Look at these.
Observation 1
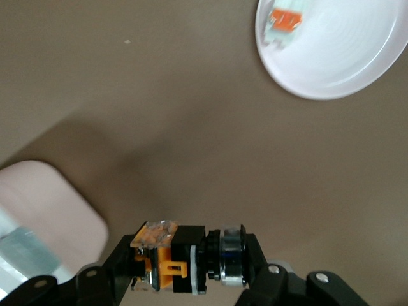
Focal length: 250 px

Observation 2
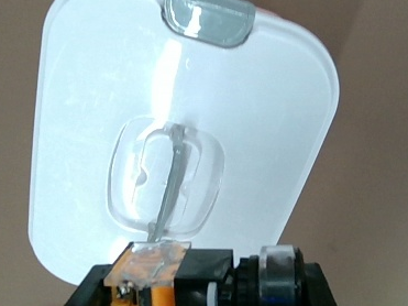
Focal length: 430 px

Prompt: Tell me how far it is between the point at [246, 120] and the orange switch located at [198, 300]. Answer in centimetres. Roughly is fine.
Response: 23cm.

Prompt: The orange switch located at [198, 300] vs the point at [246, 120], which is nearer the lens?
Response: The orange switch located at [198, 300].

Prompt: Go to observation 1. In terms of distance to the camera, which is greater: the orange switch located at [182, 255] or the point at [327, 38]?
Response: The point at [327, 38].

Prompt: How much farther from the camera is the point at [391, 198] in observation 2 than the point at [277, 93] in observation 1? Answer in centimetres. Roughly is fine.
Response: 22cm.

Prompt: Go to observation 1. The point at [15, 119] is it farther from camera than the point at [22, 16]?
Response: Yes.

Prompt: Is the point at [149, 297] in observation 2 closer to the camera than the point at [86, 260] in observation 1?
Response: Yes.

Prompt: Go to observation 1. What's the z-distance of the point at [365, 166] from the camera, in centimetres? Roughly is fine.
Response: 37cm.

